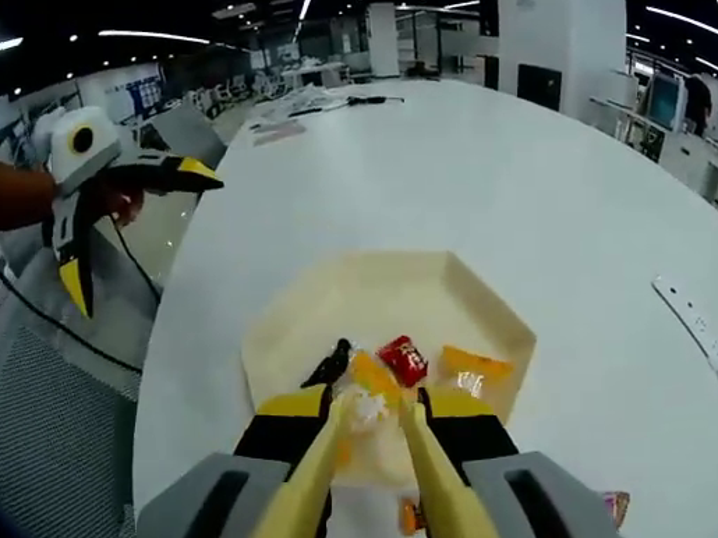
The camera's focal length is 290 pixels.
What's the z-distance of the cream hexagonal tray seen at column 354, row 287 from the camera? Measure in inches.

Its depth is about 11.0 inches.

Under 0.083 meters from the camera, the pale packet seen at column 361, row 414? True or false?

false

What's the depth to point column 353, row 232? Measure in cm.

35.8 centimeters.

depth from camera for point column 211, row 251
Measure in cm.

36.6 centimeters from the camera.

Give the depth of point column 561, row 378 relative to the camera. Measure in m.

Approximately 0.184 meters.

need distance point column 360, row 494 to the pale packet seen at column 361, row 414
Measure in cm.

Around 5.7 centimeters.

